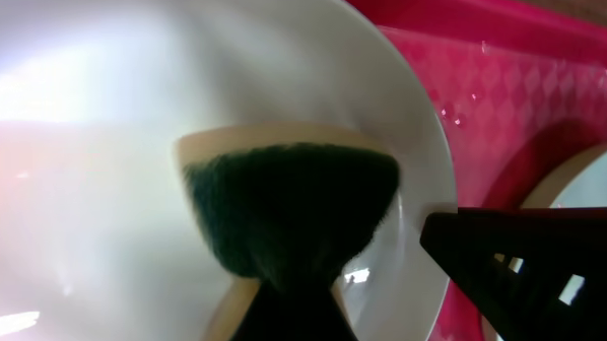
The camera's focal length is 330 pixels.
point (500, 58) observed depth ... 160mm
Distance (point (369, 322), point (281, 50)) ... 116mm
point (167, 158) depth estimate ... 94mm
depth of point (79, 12) ... 75mm
point (517, 279)/point (369, 322) farther from lens ... point (369, 322)
dist point (517, 279) to point (79, 12) ... 143mm
